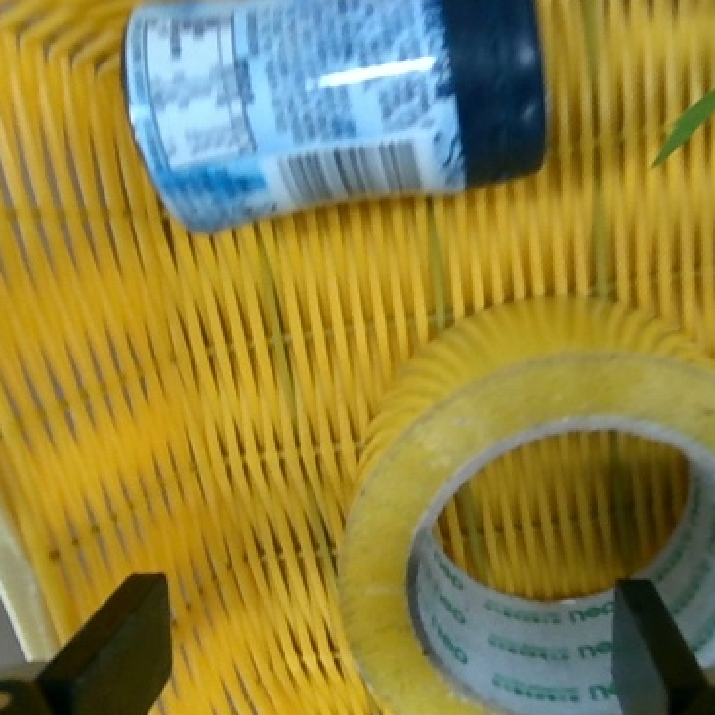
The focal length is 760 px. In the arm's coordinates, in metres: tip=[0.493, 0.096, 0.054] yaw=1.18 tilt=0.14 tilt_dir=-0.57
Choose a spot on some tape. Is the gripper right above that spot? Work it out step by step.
Tape: pixel (503, 678)
Where the gripper would land: (400, 580)
Gap right in the image ≈ 0.024 m
Gap up in the image ≈ -0.037 m
Image right, in the arm's axes = (cos(yaw), sin(yaw)) = (cos(1.18), sin(1.18)) = (0.381, 0.925)
Image up, in the arm's axes = (-sin(yaw), cos(yaw)) = (-0.925, 0.381)
Move = gap right × image right + gap up × image up = 0.024 × (0.381, 0.925) + (-0.037) × (-0.925, 0.381) = (0.043, 0.008) m
Target = tip + move = (0.493, 0.096) + (0.043, 0.008) = (0.536, 0.104) m
Distance to move = √(0.043² + 0.008²) = 0.044 m
Lined up (within 0.02 m)? 0.044 ≥ 0.02, so no
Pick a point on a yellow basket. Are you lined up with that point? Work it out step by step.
Yellow basket: pixel (145, 395)
Where the gripper would land: (400, 580)
Gap right in the image ≈ -0.070 m
Gap up in the image ≈ 0.031 m
Image right, in the arm's axes = (cos(yaw), sin(yaw)) = (cos(1.18), sin(1.18)) = (0.381, 0.925)
Image up, in the arm's axes = (-sin(yaw), cos(yaw)) = (-0.925, 0.381)
Move = gap right × image right + gap up × image up = -0.070 × (0.381, 0.925) + 0.031 × (-0.925, 0.381) = (-0.055, -0.053) m
Target = tip + move = (0.493, 0.096) + (-0.055, -0.053) = (0.438, 0.043) m
Distance to move = √((-0.055)² + (-0.053)²) = 0.076 m
Lined up (within 0.02 m)? 0.076 ≥ 0.02, so no
